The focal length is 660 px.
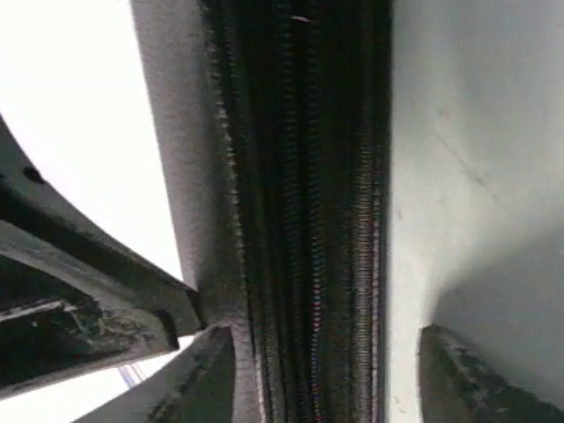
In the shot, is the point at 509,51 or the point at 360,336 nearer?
the point at 509,51

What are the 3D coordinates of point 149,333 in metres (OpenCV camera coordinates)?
(-0.037, 0.035, 0.188)

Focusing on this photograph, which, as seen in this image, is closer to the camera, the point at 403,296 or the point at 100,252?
the point at 403,296

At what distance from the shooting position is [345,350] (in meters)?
0.16

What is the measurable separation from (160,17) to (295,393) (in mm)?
102

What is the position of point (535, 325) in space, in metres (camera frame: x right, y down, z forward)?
(0.046, 0.021, 0.116)

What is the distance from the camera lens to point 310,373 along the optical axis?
17.4 cm

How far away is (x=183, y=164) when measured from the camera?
181 millimetres

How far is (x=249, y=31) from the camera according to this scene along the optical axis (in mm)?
138

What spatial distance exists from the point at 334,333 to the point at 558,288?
67mm

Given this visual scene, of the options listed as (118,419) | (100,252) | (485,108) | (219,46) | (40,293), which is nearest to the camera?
(118,419)

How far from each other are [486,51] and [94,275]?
0.426ft

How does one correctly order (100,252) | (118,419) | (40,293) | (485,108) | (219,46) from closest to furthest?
(118,419)
(485,108)
(219,46)
(40,293)
(100,252)

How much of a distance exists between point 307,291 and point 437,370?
4.8 centimetres

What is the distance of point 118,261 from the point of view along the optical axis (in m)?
0.21

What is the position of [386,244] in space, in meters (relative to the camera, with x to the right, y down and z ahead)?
(0.025, 0.008, 0.154)

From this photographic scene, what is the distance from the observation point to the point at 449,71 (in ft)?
0.40

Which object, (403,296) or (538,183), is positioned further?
(403,296)

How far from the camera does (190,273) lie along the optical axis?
20.5 cm

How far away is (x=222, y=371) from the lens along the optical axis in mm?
126

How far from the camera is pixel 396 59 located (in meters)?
0.13

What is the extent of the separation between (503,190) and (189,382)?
0.06m

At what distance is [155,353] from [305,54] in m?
0.10
